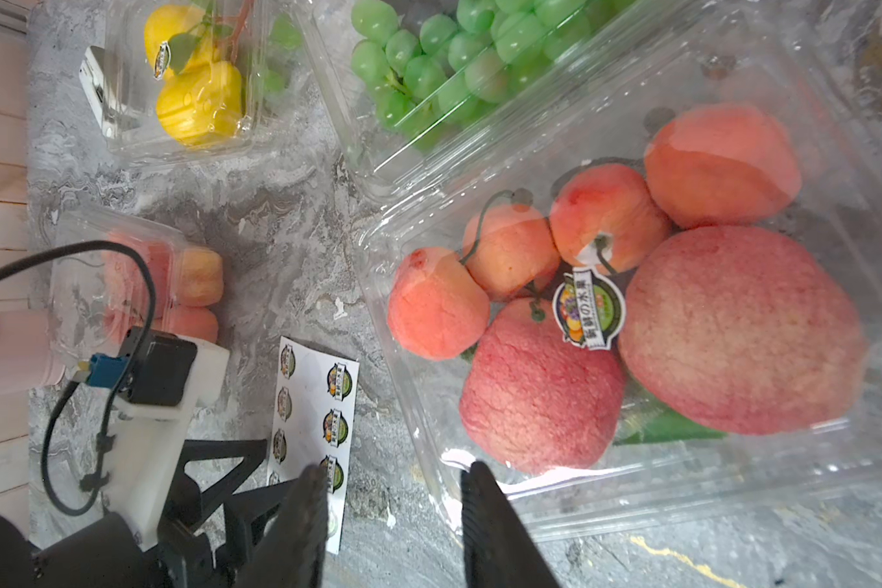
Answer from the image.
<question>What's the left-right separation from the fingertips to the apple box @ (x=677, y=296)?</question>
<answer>My estimate is 8.5 centimeters right.</answer>
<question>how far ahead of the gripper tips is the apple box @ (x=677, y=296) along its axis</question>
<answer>Estimated 5.0 centimeters.</answer>
